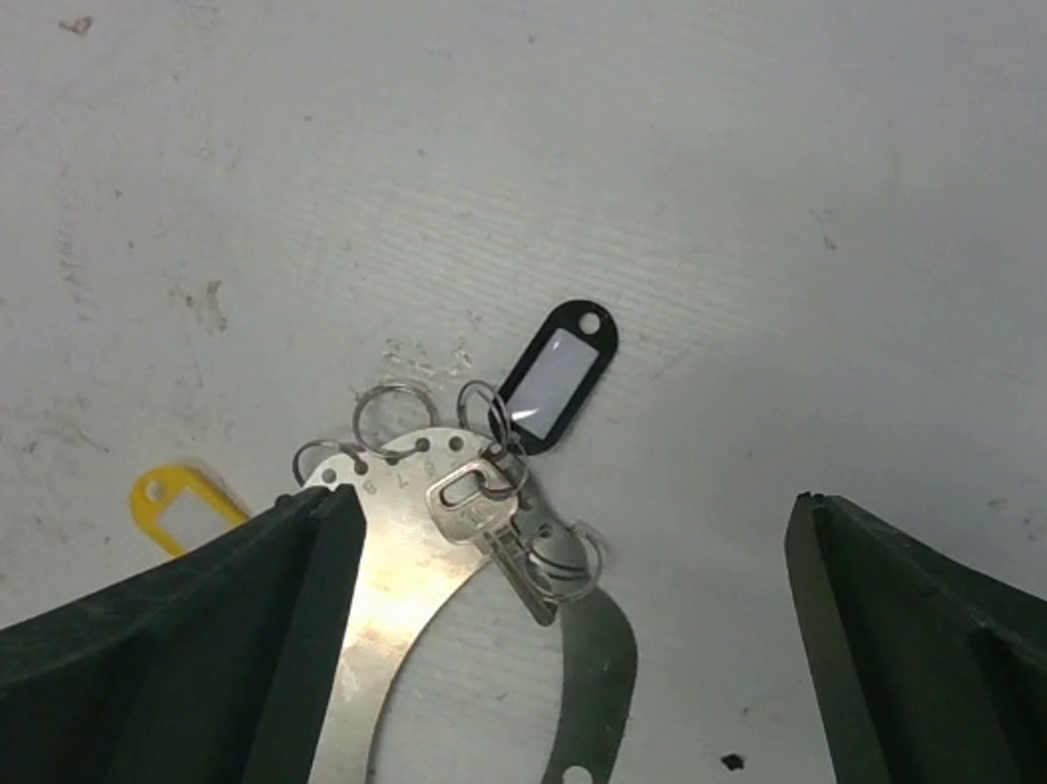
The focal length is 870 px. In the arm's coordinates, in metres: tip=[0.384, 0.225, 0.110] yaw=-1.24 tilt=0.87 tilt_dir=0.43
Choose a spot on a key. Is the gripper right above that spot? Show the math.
Key: at (474, 510)
Going straight down, the gripper lands at: (618, 459)
Gap right in the picture: about -0.042 m
Gap up in the picture: about -0.015 m
Picture right, in the arm's axes = (cos(yaw), sin(yaw)) = (cos(-1.24), sin(-1.24)) = (0.325, -0.946)
Picture up, in the arm's axes = (-sin(yaw), cos(yaw)) = (0.946, 0.325)
Move = gap right * picture right + gap up * picture up = -0.042 * (0.325, -0.946) + (-0.015) * (0.946, 0.325) = (-0.028, 0.035) m
New position = tip + move = (0.384, 0.225) + (-0.028, 0.035) = (0.356, 0.260) m
Distance to move = sqrt((-0.028)^2 + 0.035^2) = 0.045 m
Lined up (within 0.02 m)? 0.045 >= 0.02, so no
